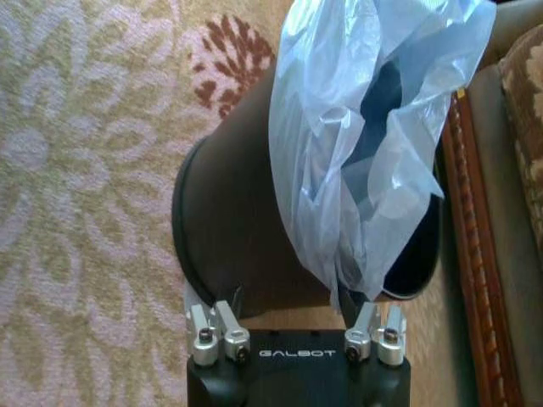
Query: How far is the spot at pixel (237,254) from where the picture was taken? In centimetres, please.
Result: roughly 29.6 centimetres
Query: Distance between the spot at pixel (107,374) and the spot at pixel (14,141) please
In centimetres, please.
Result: roughly 21.3 centimetres
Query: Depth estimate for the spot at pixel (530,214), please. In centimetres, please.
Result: roughly 62.8 centimetres
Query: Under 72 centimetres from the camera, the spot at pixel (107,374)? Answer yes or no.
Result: yes
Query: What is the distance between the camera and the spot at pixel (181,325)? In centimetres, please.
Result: roughly 36.8 centimetres
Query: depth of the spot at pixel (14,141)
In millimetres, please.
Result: roughly 293 millimetres
